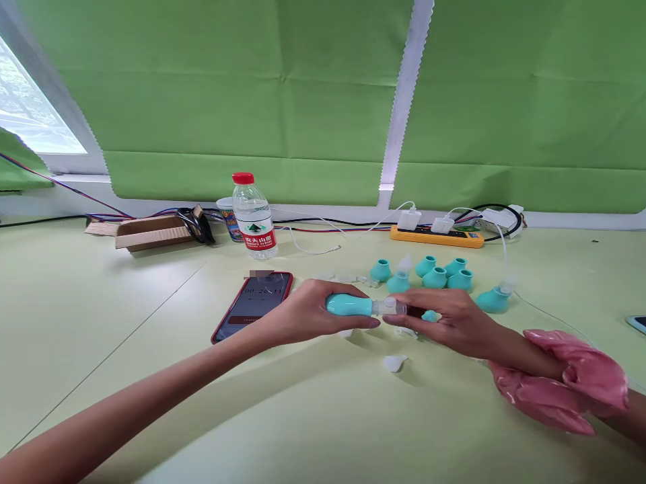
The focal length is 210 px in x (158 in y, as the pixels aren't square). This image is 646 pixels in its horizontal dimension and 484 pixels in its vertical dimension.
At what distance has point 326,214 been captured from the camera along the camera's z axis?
0.610 meters

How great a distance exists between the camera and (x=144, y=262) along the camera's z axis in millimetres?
479

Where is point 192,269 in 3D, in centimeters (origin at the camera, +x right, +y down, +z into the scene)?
(-25.9, 7.2, 44.7)

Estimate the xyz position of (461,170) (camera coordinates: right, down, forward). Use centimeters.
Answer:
(33.5, -22.9, 49.2)

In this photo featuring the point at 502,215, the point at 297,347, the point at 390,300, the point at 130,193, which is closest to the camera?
the point at 390,300

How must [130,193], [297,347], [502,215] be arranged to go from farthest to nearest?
[130,193] > [502,215] > [297,347]

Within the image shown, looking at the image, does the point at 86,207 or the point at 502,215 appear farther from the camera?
the point at 86,207

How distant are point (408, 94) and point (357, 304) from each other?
0.547m

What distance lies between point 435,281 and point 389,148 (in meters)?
0.415

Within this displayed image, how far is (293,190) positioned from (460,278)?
0.462 m

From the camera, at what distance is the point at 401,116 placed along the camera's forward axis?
457 millimetres

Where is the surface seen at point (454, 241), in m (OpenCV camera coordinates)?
(0.324, -0.003, 0.501)

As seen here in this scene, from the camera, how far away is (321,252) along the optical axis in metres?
0.486

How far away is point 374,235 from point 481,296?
28.9 cm

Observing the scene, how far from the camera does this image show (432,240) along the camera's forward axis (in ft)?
1.665

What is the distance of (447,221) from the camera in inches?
19.66

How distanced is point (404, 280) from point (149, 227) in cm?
57.1

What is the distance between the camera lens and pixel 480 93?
38.6cm

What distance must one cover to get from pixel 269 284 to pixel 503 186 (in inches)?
24.68

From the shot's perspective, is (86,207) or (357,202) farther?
(86,207)

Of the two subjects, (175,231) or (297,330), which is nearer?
(297,330)

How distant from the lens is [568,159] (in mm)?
447

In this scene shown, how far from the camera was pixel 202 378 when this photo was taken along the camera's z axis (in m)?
0.177
